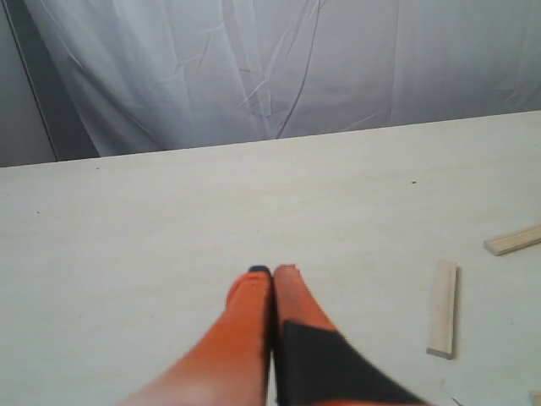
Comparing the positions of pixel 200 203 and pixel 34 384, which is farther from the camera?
pixel 200 203

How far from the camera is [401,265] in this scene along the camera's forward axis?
0.41m

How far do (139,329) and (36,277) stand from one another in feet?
0.47

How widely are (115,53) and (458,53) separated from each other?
636mm

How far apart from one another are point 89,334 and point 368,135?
0.51 m

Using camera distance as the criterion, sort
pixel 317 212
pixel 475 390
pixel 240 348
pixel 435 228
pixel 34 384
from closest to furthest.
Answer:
pixel 240 348 < pixel 475 390 < pixel 34 384 < pixel 435 228 < pixel 317 212

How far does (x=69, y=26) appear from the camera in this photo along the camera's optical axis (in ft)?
2.39

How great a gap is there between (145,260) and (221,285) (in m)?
0.09

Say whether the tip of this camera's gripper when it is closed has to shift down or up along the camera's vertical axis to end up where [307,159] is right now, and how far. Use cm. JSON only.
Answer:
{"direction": "up", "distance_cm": 6.9}

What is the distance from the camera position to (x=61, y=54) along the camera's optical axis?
77.0 cm

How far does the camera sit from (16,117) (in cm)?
75.0

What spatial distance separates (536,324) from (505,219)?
6.08 inches

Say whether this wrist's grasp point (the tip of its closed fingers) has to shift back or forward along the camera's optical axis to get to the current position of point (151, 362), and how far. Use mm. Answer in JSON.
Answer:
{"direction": "forward", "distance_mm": 213}

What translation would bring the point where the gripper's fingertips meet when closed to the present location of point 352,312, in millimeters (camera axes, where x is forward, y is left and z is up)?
(244, -71, -80)

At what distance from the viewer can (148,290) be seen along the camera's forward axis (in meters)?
0.40

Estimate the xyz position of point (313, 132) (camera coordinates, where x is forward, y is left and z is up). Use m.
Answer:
(0.849, -0.090, 0.106)

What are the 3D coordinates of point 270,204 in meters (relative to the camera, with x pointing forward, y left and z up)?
(0.522, -0.002, -0.025)

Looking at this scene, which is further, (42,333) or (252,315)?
(42,333)

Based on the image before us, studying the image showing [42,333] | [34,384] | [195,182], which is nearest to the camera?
[34,384]

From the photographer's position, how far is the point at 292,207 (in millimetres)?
512

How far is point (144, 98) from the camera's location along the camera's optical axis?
2.617 feet

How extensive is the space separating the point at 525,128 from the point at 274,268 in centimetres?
52.3

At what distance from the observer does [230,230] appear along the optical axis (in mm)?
477

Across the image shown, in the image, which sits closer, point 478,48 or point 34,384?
point 34,384

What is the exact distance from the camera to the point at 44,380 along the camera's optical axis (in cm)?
32.2

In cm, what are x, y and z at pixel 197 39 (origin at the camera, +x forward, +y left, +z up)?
(73.7, 12.6, 25.5)

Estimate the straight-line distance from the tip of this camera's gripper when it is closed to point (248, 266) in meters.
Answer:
0.31
